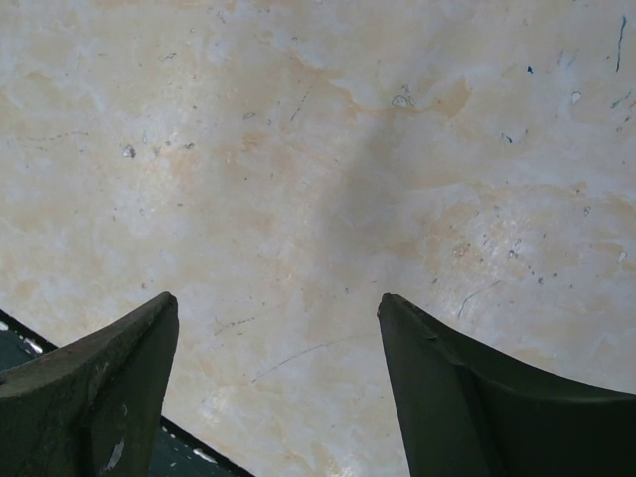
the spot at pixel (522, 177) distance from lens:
22.9 cm.
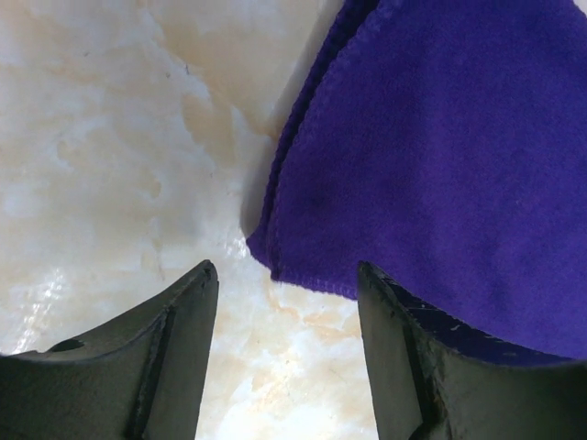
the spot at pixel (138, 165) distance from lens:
13.8 cm.
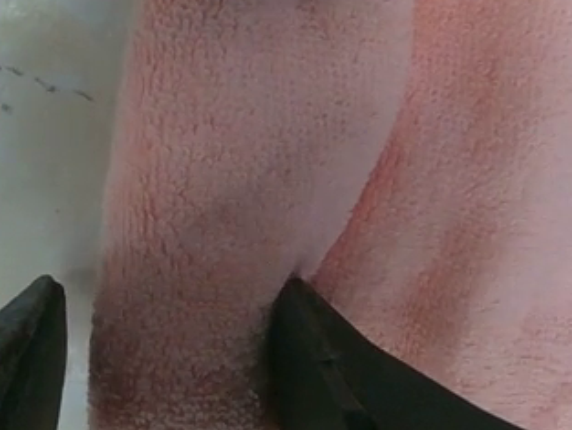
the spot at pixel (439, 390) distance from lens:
9.5 cm.
